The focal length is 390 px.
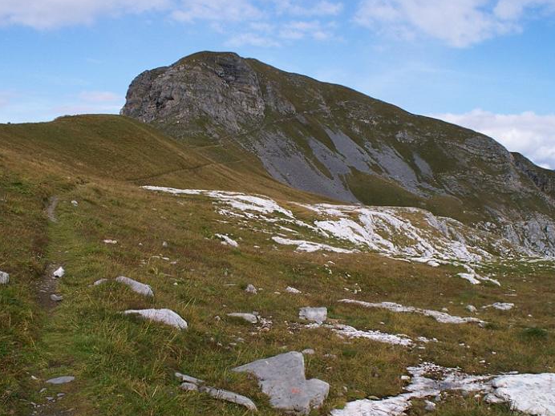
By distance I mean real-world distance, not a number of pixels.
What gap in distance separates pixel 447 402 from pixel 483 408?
2.43ft

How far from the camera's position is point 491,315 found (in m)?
20.5

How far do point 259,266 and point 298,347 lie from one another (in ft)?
39.3

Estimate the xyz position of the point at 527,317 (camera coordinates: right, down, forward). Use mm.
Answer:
(13575, 5971, 20470)

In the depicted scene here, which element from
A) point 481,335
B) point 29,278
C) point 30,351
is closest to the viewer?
point 30,351

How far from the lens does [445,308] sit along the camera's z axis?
68.2 feet

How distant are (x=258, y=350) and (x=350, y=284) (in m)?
14.9

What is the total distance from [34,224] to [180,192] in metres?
35.4

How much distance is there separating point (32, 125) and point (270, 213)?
44950 mm

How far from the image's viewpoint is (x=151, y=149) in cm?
7715

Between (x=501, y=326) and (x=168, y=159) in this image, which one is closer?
(x=501, y=326)

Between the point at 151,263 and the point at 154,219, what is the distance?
12.9 m

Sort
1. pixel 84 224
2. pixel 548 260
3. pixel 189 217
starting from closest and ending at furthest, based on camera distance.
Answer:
pixel 84 224, pixel 189 217, pixel 548 260

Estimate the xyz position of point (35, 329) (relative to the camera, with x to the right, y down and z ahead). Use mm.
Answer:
(-5349, 2690, 8854)

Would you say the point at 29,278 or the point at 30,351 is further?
the point at 29,278

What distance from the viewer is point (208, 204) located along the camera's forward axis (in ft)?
146

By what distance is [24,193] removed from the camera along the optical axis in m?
24.2

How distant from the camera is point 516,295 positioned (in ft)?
88.5

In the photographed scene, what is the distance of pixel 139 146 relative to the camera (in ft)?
249

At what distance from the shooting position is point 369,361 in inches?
411

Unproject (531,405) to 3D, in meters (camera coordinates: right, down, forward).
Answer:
(5.49, 4.28, 8.18)

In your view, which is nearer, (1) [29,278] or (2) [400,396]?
(2) [400,396]

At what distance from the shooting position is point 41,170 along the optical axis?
35.3m
